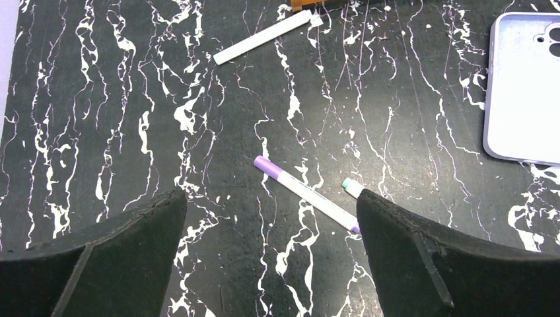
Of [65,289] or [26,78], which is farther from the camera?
[26,78]

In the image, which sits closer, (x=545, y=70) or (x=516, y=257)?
(x=516, y=257)

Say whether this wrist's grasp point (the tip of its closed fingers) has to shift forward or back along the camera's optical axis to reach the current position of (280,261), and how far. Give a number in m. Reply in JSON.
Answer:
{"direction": "forward", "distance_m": 0.127}

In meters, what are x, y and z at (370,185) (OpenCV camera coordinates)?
(0.093, 0.024, 0.278)

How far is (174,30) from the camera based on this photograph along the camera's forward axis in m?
0.359

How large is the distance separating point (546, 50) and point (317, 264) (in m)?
0.306

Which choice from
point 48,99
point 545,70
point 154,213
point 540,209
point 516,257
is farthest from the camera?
point 48,99

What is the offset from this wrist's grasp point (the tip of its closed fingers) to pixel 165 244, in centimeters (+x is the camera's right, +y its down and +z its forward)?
(-4.5, 1.8, -2.7)

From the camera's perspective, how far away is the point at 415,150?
27.8 cm

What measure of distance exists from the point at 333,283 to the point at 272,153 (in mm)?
139

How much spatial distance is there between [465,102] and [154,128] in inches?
13.12

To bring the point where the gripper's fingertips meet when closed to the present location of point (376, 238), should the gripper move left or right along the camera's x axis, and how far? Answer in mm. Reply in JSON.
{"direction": "right", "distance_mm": 46}

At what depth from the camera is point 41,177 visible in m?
0.344

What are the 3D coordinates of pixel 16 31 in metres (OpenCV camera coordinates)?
(-0.372, -0.187, 0.407)

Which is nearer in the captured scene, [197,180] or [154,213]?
[154,213]

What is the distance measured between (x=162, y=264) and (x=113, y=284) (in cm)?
3.7

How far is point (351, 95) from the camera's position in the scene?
0.988ft

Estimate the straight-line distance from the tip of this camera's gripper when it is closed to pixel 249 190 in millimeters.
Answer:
150

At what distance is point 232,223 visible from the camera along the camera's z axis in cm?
29.2

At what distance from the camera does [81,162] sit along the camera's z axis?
0.339 metres

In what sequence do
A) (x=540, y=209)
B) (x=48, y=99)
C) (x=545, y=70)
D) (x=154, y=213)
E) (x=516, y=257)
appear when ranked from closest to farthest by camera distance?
1. (x=516, y=257)
2. (x=154, y=213)
3. (x=540, y=209)
4. (x=545, y=70)
5. (x=48, y=99)

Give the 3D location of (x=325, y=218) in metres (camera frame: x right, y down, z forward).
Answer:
(0.050, 0.055, 0.277)

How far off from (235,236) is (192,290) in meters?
0.068

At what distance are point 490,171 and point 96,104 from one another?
1.448 ft

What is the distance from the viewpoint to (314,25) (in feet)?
1.075

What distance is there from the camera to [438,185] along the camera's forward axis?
0.876 feet

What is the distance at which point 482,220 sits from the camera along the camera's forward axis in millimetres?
254
